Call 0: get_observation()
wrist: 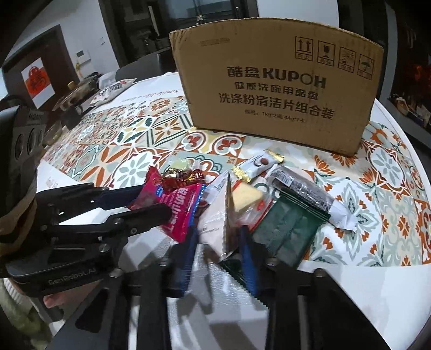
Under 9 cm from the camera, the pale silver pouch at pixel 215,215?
no
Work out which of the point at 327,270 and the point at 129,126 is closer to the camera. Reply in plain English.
The point at 327,270.
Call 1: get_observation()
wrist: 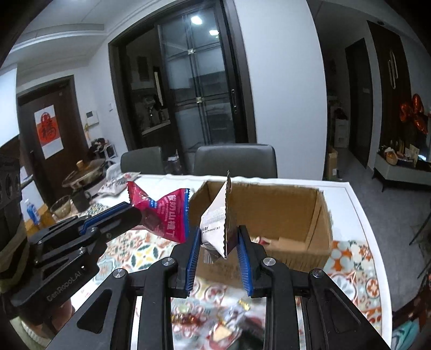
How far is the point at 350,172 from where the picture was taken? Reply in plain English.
Roughly 184.1 cm from the viewpoint.
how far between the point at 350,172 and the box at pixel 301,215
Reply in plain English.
Close to 234.2 cm.
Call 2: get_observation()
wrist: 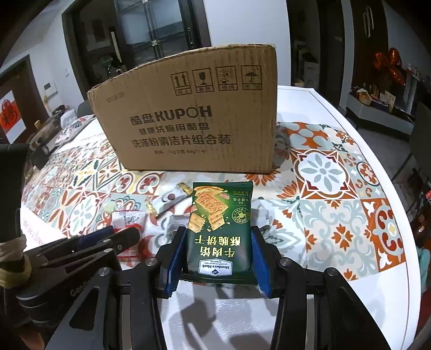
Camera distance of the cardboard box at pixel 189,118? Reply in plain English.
Roughly 16.1 cm from the viewpoint.
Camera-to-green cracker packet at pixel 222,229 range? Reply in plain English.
Around 10.9 cm.
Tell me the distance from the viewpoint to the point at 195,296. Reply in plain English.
About 12.3 cm.
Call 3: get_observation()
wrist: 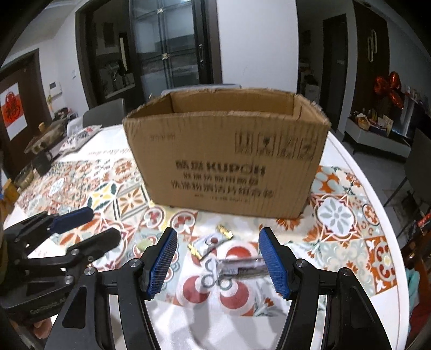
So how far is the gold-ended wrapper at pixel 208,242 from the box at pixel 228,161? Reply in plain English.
Roughly 10.4 cm.
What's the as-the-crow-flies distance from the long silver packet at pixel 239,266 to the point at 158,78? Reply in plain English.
About 163.3 cm, straight-line.
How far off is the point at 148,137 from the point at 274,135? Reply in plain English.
Around 13.6 cm.
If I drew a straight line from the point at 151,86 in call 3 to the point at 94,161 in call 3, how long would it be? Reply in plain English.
Straight line: 126.0 cm.
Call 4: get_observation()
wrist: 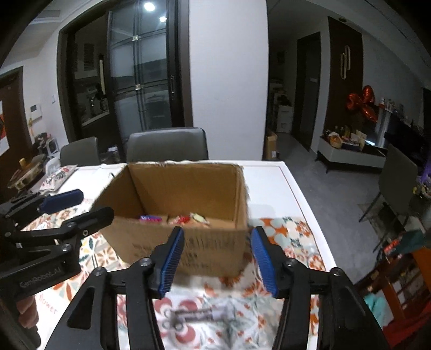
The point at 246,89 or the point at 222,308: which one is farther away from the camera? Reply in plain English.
The point at 246,89, it's more distant.
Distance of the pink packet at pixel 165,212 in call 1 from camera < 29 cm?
yes
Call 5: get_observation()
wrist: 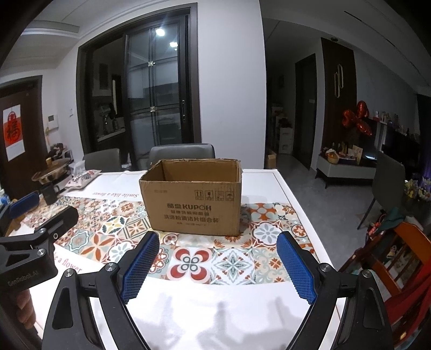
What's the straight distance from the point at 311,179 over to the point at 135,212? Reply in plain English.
Looks like 251.2 cm.
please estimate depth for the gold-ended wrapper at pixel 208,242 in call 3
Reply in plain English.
The depth is 20.3 cm.
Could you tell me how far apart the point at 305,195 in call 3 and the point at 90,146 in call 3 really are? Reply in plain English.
I get 74.0 cm.
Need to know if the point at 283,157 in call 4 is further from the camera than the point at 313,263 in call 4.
yes
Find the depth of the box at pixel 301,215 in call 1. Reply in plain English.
30.0 cm from the camera.
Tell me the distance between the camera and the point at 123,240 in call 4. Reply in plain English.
Maybe 21.5 cm.
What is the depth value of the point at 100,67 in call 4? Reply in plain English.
The camera is 207.7 cm from the point at 100,67 in call 4.
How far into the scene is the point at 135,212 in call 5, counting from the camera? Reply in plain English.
About 49.9 cm from the camera.
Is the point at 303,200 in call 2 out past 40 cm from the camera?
no
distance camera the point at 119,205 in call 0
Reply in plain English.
I'd estimate 14.0 cm.
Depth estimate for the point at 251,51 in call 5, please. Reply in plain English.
That's 108.7 cm.
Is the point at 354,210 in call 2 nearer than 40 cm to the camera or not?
yes
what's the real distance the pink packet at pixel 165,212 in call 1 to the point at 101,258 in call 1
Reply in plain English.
Somewhere around 41.0 cm.
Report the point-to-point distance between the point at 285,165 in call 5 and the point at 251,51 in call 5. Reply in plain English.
Roughly 214.6 cm.
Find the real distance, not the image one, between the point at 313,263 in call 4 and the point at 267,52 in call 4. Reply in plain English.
Roughly 134.6 cm in a straight line.
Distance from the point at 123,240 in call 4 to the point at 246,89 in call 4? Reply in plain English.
Close to 127.2 cm.
